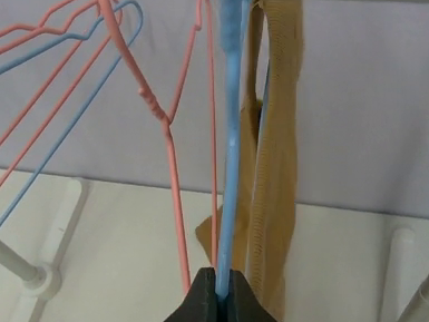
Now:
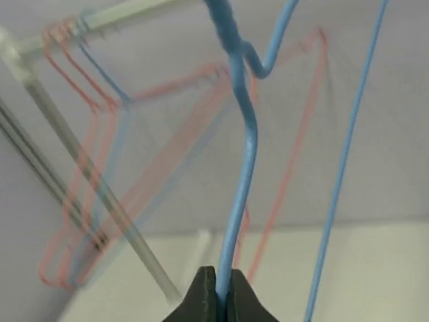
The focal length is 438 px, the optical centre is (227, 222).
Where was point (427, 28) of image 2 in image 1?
[414, 31]
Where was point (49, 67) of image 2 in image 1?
out of view
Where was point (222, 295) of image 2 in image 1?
on the gripper
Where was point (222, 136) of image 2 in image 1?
[109, 94]
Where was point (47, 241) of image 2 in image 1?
out of view
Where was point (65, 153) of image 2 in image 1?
out of view
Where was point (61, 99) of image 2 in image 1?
out of view
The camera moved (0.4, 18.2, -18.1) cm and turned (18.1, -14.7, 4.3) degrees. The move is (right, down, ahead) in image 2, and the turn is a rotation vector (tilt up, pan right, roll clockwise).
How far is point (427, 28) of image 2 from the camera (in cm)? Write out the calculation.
Same point in image 1: (414, 31)
Lens distortion: small
With the camera's turn undone = (414, 31) rotated by (-18.1, 14.7, -4.3) degrees = (529, 147)
Disparity in y = 147 - 28 = 119 px
Pixels from centre = 147 - 222 = -75 px
Depth = (focal length × move down - pixels from centre × move ahead) / disparity = (438 × 18.2 - (-75) × (-18.1)) / 119 = (7971.6 - 1357.5) / 119 = 6614.1 / 119 = 55.6 cm
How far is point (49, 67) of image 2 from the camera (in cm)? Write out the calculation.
Same point in image 1: out of view, so can't triangulate
Estimated depth ≈ 79.0 cm
